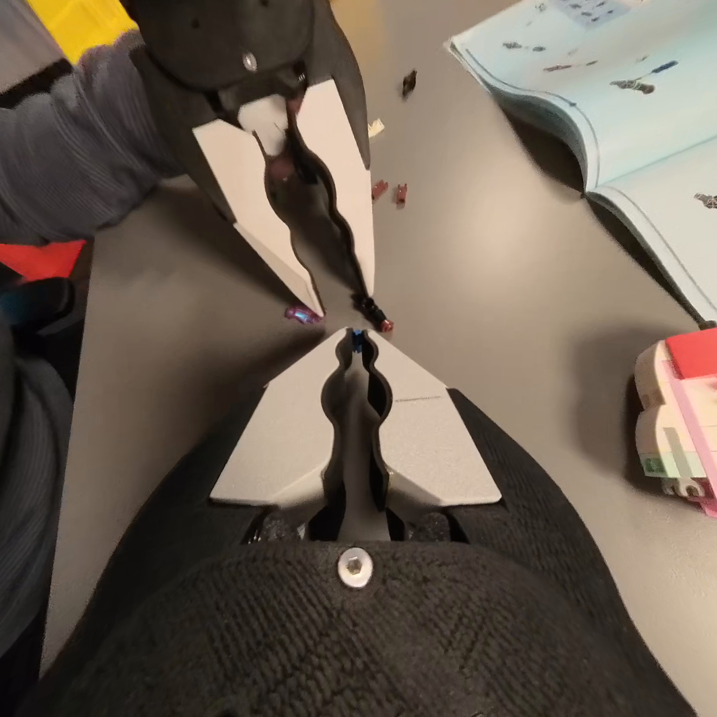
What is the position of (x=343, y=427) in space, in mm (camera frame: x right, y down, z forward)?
(-8, 37, 160)

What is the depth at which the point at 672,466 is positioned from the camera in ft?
0.333

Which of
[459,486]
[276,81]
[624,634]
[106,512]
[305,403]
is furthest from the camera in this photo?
[106,512]

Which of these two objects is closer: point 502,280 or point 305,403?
point 305,403

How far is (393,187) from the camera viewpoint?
0.208 m

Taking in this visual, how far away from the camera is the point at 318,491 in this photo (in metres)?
0.070

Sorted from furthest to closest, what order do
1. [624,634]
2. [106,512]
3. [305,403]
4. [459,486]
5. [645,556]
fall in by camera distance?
[106,512]
[645,556]
[305,403]
[459,486]
[624,634]

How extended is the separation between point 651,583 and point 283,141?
257 mm

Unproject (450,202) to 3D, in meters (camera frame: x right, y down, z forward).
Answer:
(0.059, -0.099, 0.191)

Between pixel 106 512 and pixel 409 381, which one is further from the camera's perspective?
pixel 106 512

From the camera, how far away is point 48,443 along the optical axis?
10.85 inches

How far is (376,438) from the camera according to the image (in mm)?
79

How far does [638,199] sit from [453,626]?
0.204m

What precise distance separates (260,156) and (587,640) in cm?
18.5

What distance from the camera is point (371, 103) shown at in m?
0.245

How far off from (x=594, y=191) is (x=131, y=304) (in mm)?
321

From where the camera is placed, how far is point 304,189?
23.1 centimetres

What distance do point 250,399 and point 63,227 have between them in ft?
1.029

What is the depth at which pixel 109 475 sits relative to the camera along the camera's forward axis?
0.620 feet

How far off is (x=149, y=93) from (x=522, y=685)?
8.25 inches

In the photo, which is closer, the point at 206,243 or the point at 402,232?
the point at 402,232

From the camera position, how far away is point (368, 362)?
0.413ft

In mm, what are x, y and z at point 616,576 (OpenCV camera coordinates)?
(96, 81, 112)
